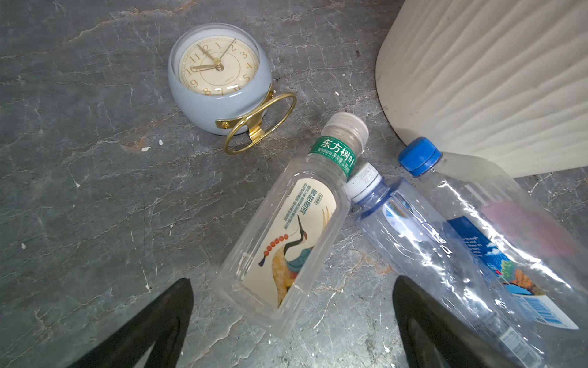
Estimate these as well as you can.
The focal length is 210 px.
The grey alarm clock at (219, 80) — how much sideways and how much up or down to line up, in millimetres? Just the number. Use signs: + is right and down. (-57, -76)
Find the left/right offset of the crane-label bottle at (286, 235) relative to the tips of the gripper. [millimetres] Just the number. Use signs: + is right. -3
In the left-right direction, how far is the white-capped bottle at (423, 242) from the fingers, in millimetres? Just the number. Positive means right. 97
Relative to the gripper's current aim, how far over and up or down is the bin at (477, 80), in millimetres? Just the number. Use signs: + is right and down. (130, -78)
How much reach is still needed along the approach axis to get level with the crane-label bottle at (286, 235), in millimetres? Just the number. 40
Approach-axis distance from fingertips to the white-capped bottle at (423, 242), please. [millimetres] Just the number. 53
